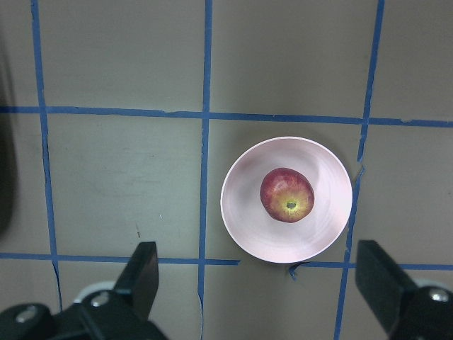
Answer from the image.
Determine how far the end effector tips are from the bowl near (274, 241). (in cm) Answer: The separation between the fingertips and the bowl measures 37.3 centimetres.
Suppose you drive the end effector forward by 21 centimetres. Would you still come up short of the apple? (Y/N) Answer: Y.
Which way should I jog the tool to line it up with the apple, left or right? Answer: In this image, the apple sits on the gripper's right.
